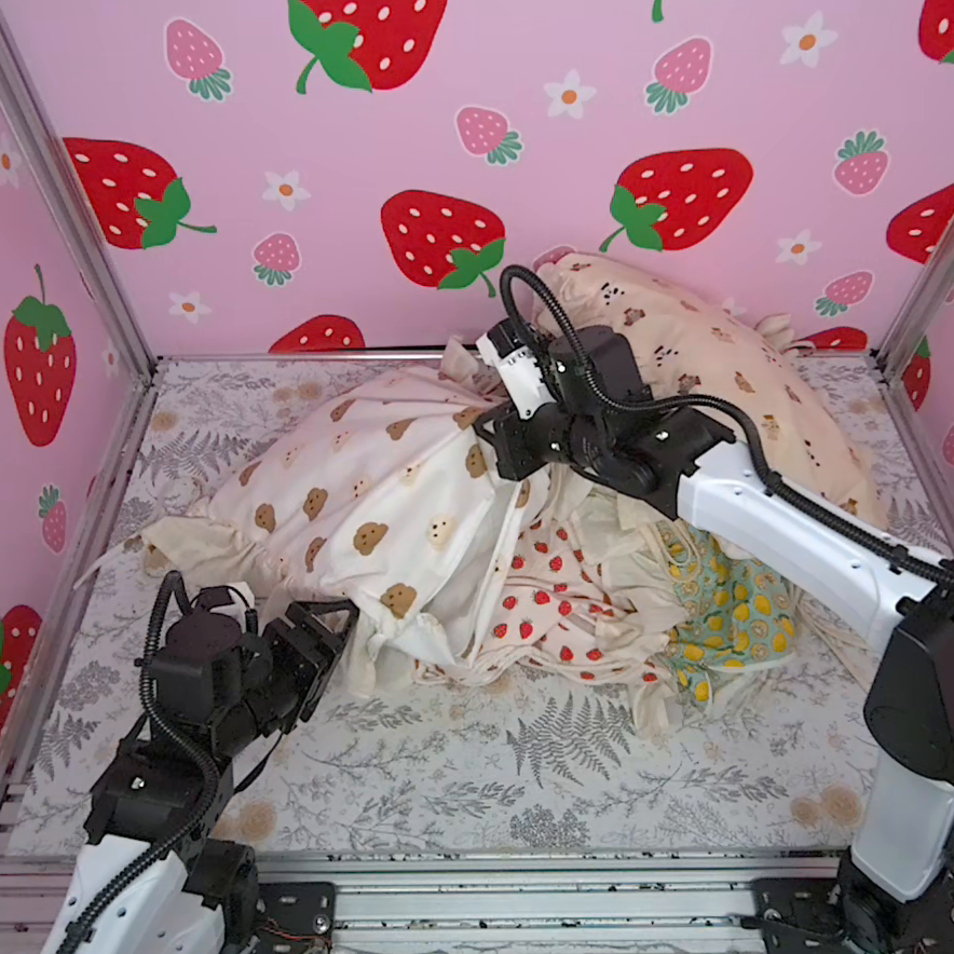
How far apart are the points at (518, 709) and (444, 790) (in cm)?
11.9
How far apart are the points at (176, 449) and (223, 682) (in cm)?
59.9
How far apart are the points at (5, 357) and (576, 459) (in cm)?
68.3
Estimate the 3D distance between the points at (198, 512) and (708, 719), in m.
0.676
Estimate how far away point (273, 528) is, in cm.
94.0
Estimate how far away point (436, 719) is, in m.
0.886
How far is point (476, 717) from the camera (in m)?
0.888
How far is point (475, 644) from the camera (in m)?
0.813
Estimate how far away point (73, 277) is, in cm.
109.6
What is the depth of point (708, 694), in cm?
86.2
